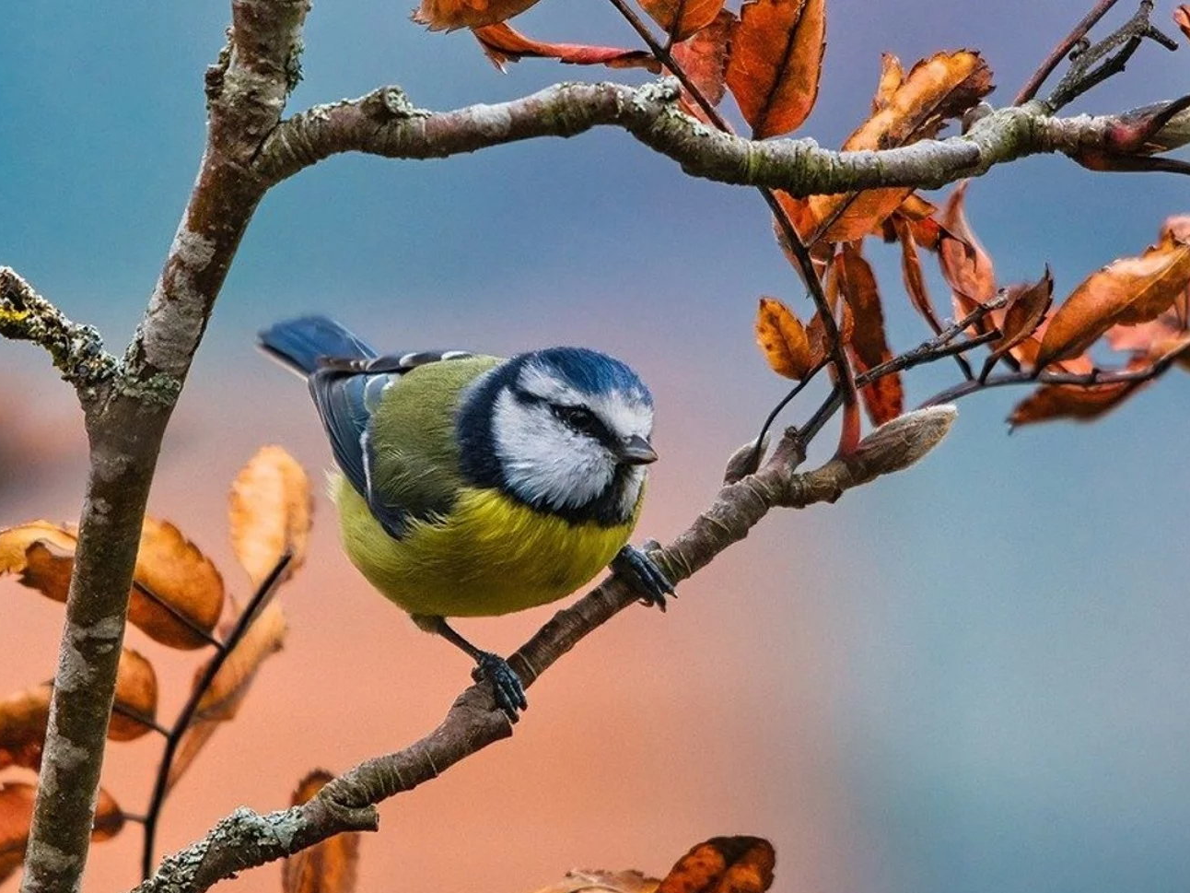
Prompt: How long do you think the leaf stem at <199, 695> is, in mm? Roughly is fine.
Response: Roughly 61 millimeters.

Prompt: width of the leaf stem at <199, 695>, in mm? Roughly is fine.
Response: It's about 2 millimeters across.

